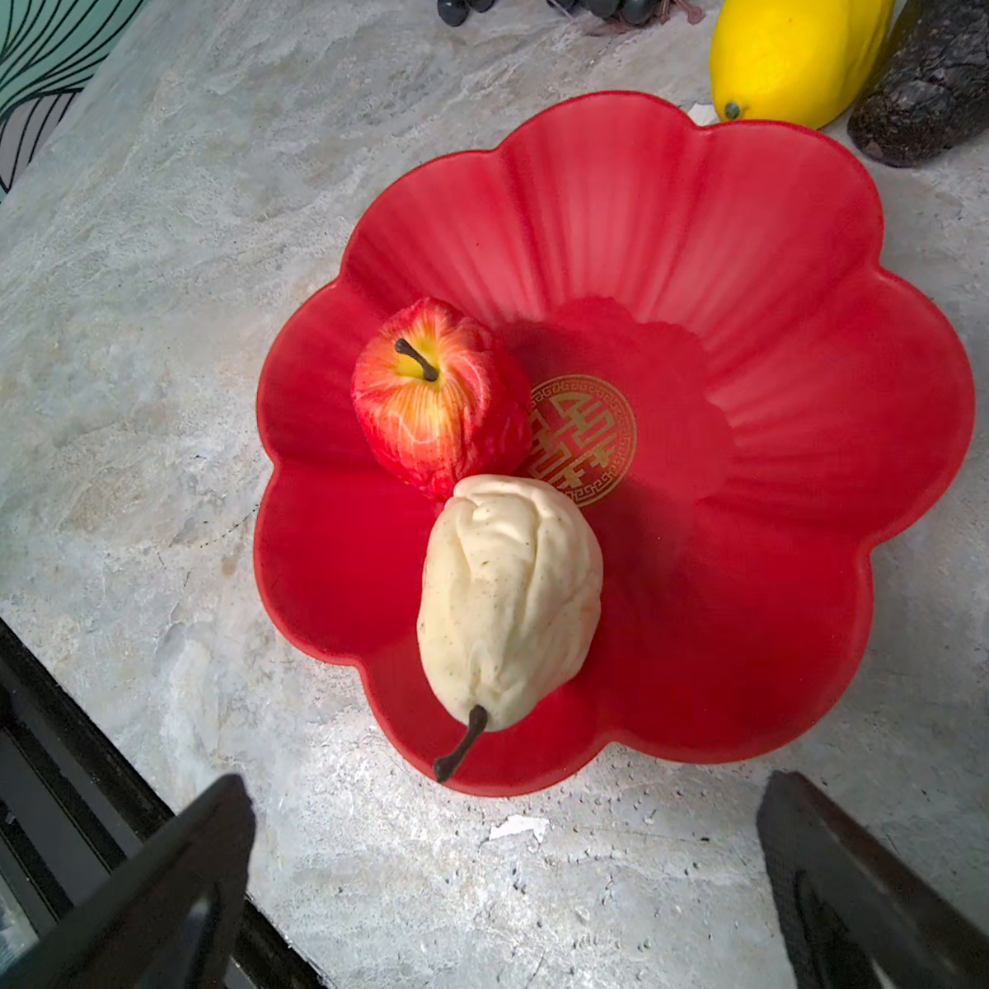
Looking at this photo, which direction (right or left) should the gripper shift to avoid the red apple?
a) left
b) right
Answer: b)
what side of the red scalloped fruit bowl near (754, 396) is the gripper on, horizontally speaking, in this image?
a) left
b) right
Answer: a)
